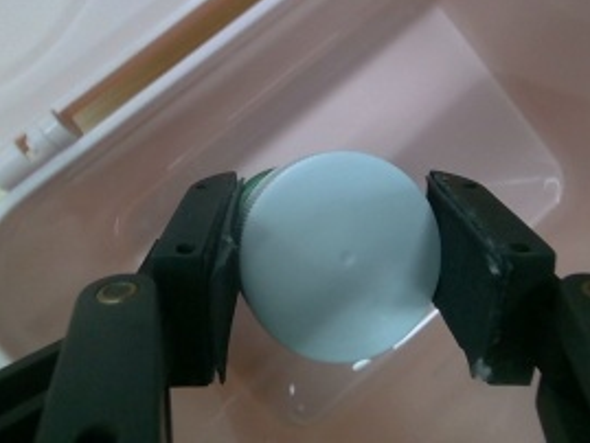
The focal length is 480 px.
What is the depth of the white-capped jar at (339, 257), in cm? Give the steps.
Real span ≈ 3.4 cm
Edges: (339, 152), (339, 362)
Span in the image = 362 − 152 = 210 px
Distance from the camera = focal length × real span / span in the image = 480 × 3.4 / 210 = 7.8 cm
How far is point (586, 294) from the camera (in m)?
0.065
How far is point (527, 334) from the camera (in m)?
0.071
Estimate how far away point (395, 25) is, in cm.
24.6
